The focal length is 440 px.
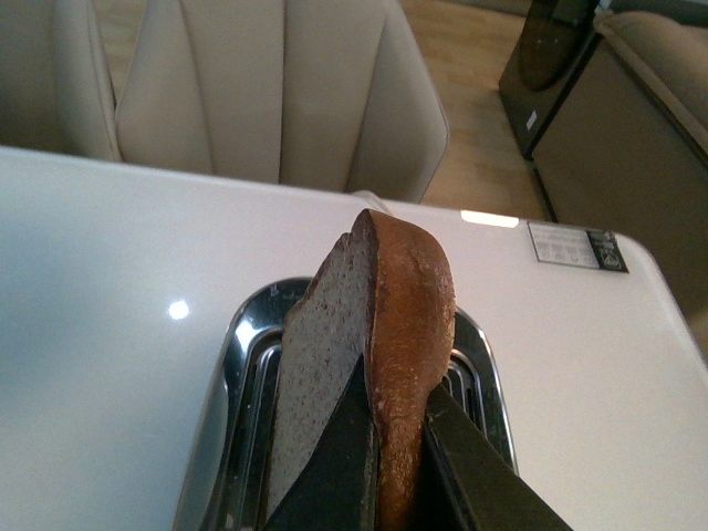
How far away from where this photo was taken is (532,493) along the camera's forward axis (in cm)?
6.1

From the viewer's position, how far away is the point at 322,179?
0.80 m

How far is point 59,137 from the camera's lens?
24.66 inches

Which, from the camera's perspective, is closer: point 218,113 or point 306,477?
point 306,477

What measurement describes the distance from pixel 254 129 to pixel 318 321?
2.120 ft

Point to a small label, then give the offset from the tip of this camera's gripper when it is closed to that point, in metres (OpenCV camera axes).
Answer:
(575, 246), offset (0.302, -0.056, 0.511)

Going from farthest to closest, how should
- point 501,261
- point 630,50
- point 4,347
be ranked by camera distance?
1. point 630,50
2. point 501,261
3. point 4,347

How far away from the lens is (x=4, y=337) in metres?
0.40

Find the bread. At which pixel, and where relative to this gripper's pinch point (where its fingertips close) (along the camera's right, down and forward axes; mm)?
(387,321), offset (-1, -13, -17)

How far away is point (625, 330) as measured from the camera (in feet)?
1.78

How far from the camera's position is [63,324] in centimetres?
42.1

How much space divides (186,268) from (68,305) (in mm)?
118

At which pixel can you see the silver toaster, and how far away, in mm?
(249, 354), 223 mm

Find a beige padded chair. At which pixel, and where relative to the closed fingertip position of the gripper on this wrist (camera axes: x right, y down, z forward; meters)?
(266,89), offset (-0.146, -0.307, 0.588)

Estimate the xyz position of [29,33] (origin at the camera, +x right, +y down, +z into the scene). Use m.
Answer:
(-0.423, -0.308, 0.569)

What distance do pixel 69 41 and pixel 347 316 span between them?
643 millimetres

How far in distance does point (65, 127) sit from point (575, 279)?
0.71m

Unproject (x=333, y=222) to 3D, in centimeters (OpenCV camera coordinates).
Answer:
(-2.6, -6.1, 56.5)

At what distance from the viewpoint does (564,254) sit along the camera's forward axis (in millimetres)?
597

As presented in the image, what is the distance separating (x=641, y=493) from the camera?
16.60 inches

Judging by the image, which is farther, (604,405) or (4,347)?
(604,405)
